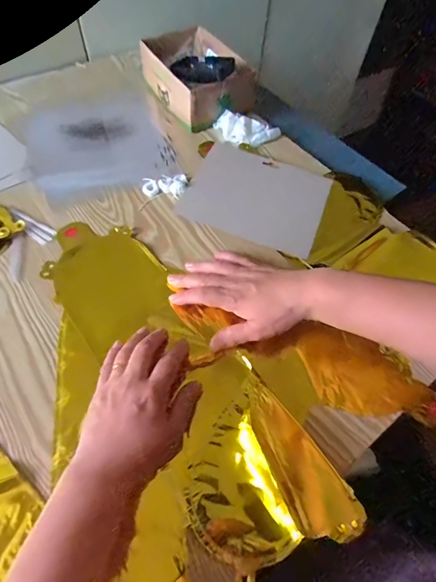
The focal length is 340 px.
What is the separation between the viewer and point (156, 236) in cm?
46.0

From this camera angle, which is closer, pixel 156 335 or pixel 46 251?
pixel 156 335

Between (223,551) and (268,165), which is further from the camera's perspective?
(268,165)

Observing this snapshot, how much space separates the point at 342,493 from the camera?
302 millimetres

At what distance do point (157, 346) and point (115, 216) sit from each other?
0.22 metres

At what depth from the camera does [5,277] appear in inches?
16.25

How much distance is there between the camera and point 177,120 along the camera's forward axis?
0.61m

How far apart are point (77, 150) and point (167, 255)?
246mm

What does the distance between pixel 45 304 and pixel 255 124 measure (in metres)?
0.44

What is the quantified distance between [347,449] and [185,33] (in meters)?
0.70

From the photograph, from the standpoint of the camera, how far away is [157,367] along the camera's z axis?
12.96 inches

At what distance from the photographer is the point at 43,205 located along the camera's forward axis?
0.48 m

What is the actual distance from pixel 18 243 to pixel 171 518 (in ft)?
1.19

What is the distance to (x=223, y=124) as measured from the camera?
583 mm

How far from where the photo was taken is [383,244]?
0.48 meters

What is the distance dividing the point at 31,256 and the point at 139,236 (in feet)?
0.44

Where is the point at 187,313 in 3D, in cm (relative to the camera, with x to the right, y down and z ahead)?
(-3.6, 2.7, 39.9)

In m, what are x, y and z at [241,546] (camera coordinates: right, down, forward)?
(0.020, 0.213, 0.287)

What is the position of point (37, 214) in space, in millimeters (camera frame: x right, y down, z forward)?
(-246, -104, 468)

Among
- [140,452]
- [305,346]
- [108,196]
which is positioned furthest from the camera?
[108,196]

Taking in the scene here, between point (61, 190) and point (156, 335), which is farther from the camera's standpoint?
point (61, 190)

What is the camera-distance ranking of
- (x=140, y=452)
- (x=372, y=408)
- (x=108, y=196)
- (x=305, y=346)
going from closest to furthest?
1. (x=140, y=452)
2. (x=372, y=408)
3. (x=305, y=346)
4. (x=108, y=196)

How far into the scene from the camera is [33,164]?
0.52 m
